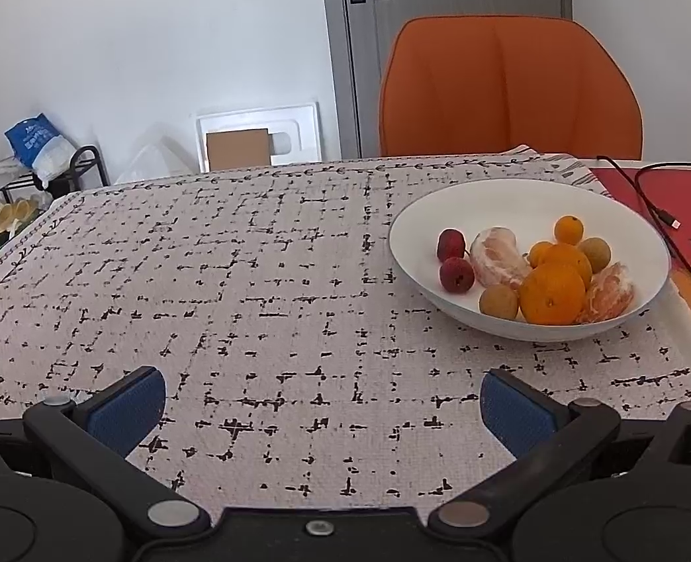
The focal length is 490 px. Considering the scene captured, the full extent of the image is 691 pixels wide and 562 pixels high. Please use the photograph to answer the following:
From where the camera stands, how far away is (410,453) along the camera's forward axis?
238 mm

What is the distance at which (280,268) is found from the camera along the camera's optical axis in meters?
0.391

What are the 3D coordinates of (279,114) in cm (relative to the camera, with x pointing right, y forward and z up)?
(-23.7, 172.1, 60.7)

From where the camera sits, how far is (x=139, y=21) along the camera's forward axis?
1.552 m

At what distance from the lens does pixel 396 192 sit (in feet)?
1.596

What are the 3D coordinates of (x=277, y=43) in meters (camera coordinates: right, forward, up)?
(-0.235, 1.601, 0.841)

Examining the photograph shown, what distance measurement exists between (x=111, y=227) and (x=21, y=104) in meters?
1.824

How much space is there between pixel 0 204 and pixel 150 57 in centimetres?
99.4

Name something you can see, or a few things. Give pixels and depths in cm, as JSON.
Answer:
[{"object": "white bowl", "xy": [630, 239], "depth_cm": 33.1}, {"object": "orange chair", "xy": [507, 87], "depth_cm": 79.2}]

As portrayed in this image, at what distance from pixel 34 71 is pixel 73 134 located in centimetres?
34.3

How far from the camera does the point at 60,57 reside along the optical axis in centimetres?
162.1

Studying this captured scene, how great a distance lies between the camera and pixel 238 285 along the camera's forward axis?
0.379 meters

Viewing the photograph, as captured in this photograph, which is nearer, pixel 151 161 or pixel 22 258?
pixel 22 258

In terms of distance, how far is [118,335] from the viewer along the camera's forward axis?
13.36 inches

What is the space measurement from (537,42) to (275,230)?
63.8 cm

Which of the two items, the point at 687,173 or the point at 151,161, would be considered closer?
the point at 687,173

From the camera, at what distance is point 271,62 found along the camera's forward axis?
1640 mm
